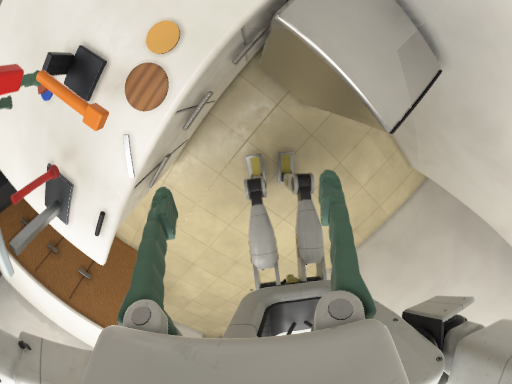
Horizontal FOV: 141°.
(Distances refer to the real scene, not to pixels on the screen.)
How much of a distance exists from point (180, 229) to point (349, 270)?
1697 mm

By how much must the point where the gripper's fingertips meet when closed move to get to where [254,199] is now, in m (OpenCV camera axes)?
(0.003, 0.029, 0.675)

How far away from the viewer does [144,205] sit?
4.949ft

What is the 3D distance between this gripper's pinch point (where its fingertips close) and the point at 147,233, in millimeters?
87

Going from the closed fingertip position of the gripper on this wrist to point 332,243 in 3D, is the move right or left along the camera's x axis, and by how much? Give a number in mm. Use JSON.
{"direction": "right", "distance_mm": 51}

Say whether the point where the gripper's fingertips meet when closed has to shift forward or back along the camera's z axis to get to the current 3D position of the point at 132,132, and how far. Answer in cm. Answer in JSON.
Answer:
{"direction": "forward", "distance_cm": 19.7}

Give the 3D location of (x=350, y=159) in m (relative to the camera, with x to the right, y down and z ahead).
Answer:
(0.675, -0.232, 1.374)

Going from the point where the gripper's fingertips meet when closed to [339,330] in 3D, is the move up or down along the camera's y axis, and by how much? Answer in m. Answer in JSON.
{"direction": "down", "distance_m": 0.038}

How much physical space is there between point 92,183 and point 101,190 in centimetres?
3.3

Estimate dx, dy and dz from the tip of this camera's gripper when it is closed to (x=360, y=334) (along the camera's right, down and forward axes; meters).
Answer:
(0.038, 0.038, -0.133)

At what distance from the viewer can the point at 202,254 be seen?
1.750m

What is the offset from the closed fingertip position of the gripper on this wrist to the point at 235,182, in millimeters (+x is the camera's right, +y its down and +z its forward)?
(-133, -68, 1262)

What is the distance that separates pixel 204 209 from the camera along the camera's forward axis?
5.033 feet

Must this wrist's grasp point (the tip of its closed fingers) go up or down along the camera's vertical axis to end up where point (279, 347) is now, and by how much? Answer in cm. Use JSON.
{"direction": "down", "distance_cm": 4.0}

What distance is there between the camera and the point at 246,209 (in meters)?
1.542

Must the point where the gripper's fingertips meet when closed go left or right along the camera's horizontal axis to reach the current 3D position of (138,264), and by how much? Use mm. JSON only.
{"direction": "left", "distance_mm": 53}

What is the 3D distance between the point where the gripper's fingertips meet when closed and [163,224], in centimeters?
7.2

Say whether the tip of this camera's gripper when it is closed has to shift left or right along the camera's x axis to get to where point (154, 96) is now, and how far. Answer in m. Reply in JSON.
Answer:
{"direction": "left", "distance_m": 0.187}

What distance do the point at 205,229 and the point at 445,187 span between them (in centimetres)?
183.2

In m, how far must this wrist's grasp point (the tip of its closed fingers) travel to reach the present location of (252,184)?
0.688
